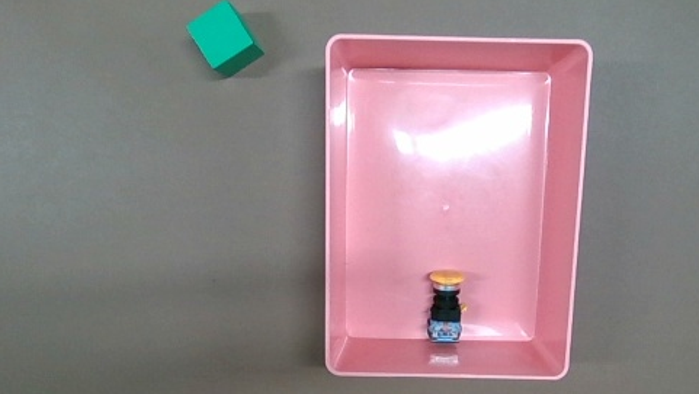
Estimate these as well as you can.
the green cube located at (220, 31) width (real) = 5.0 cm.
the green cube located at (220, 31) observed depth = 55.0 cm.
